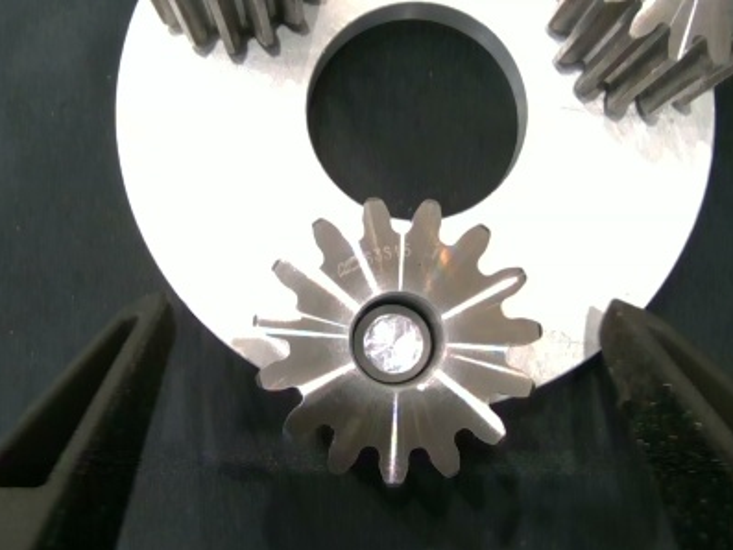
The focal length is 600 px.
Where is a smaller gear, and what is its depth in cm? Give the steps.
Position in the image: (401, 334)
Edges: (306, 437), (485, 250)
Size in the image = sqrt((485 - 306)**2 + (437 - 250)**2) = 259 px
True size ~ 4.5 cm
Distance = focal length * true size / size in the image = 600 * 4.5 / 259 = 10.4 cm
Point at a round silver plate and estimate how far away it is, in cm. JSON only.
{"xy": [589, 211], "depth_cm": 13.9}
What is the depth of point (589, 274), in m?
0.138
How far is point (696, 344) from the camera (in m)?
0.148
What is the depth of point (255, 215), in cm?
13.9
